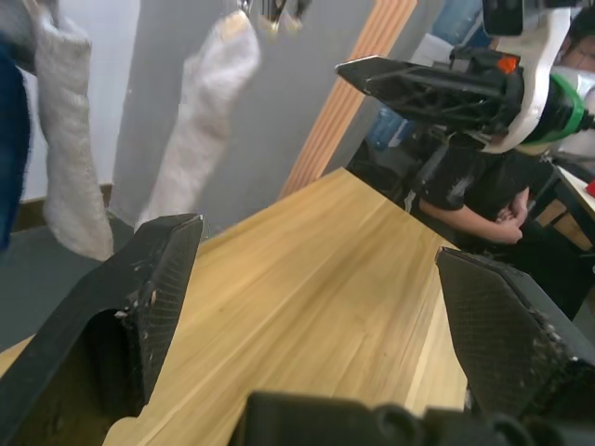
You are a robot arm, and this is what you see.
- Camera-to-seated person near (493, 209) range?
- approximately 93.5 cm
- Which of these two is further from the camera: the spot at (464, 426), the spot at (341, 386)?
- the spot at (341, 386)
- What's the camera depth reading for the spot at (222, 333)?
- approximately 31.1 cm
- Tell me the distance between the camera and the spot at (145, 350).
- approximately 6.4 cm
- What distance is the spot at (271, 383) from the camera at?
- approximately 28.8 cm
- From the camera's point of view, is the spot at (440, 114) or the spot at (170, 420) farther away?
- the spot at (170, 420)
